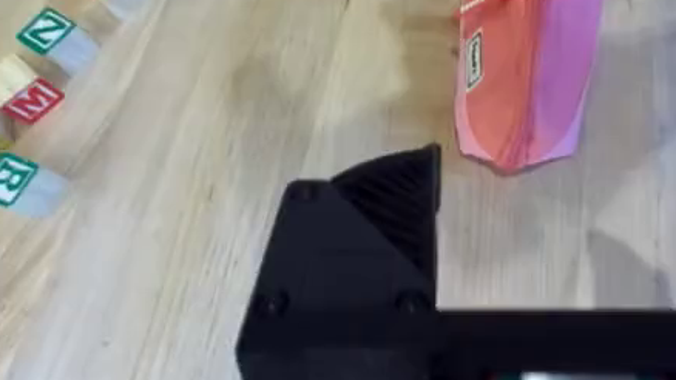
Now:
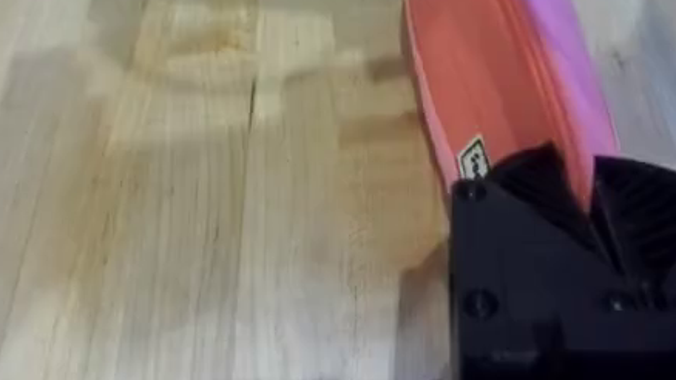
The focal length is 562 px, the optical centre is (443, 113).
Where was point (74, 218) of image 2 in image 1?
[232, 46]
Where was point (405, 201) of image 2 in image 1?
[436, 74]
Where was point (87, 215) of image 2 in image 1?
[239, 45]
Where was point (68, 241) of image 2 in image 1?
[227, 58]
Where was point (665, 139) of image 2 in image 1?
[646, 67]
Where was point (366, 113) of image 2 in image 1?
[424, 11]
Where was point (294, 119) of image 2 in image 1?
[375, 8]
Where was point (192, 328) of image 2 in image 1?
[289, 121]
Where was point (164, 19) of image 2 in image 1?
out of view
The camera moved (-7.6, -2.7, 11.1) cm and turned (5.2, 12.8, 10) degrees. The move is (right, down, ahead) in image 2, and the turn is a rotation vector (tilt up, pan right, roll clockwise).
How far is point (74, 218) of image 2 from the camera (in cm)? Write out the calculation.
In image 1: (232, 46)
Lens distortion: small
Without the rotation = (232, 46) rotated by (-5.2, -12.8, -10) degrees = (69, 146)
Shift in y = 146 − 218 = -72 px
Pixels from centre = 146 − 113 = 33 px
Depth = (focal length × move down − pixels from centre × move ahead) / shift = (562 × (-2.7) − 33 × 11.1) / (-72) = (-1517.4 − 366.3) / (-72) = -1883.7 / (-72) = 26.2 cm
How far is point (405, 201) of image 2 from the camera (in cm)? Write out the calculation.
In image 1: (436, 74)
Lens distortion: small
Without the rotation = (436, 74) rotated by (-5.2, -12.8, -10) degrees = (306, 138)
Shift in x = 306 − 405 = -99 px
Pixels from centre = 306 − 443 = -137 px
Depth = (focal length × move right − pixels from centre × move ahead) / shift = (562 × (-7.6) − (-137) × 11.1) / (-99) = (-4271.2 − (-1520.7)) / (-99) = -2750.5 / (-99) = 27.8 cm
